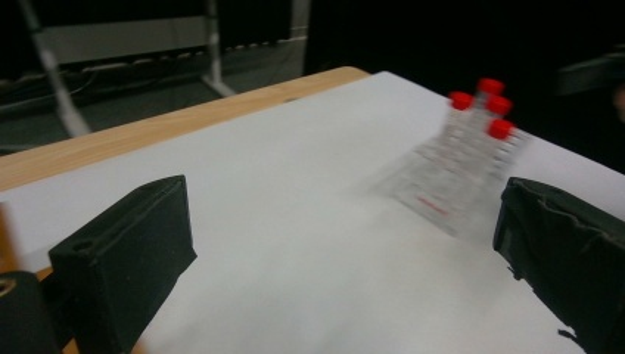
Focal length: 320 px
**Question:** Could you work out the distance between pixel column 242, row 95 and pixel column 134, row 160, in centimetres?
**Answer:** 25.4 centimetres

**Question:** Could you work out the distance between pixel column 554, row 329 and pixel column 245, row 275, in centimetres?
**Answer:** 26.7 centimetres

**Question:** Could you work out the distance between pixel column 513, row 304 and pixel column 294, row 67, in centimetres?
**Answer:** 220.5 centimetres

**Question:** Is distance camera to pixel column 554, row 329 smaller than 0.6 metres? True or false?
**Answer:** True

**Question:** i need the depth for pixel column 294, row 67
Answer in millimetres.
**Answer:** 2274 millimetres

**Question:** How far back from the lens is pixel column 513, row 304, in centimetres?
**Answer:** 28.5 centimetres

